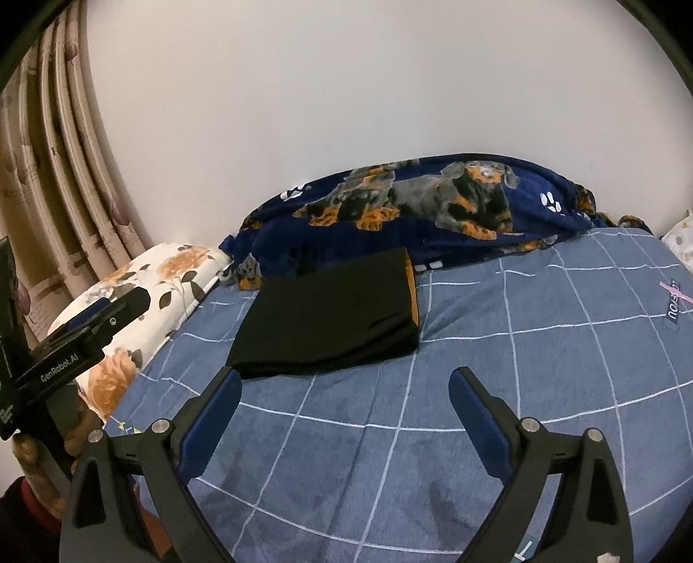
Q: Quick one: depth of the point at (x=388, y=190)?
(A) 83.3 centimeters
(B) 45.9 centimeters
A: B
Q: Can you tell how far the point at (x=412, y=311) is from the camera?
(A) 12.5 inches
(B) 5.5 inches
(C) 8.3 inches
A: A
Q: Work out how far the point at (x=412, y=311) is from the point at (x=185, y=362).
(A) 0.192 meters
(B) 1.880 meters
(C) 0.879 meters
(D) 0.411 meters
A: D
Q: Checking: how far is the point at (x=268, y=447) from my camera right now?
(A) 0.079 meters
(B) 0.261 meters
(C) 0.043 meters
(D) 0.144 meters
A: B
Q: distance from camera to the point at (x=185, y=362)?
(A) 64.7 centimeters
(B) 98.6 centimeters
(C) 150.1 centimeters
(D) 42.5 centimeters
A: D
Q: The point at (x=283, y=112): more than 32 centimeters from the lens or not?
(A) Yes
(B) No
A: A
